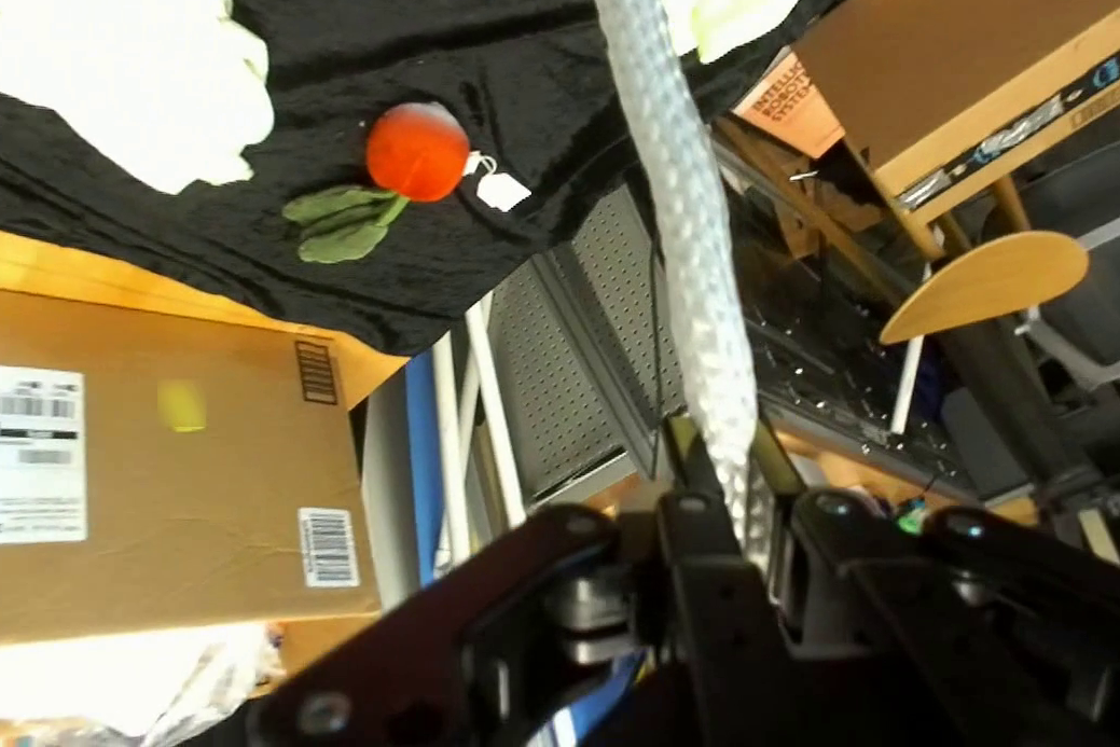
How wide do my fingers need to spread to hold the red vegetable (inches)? 3.1
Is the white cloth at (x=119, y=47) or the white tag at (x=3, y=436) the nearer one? white cloth
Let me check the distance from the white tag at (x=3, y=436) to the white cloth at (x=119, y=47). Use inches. 12.9
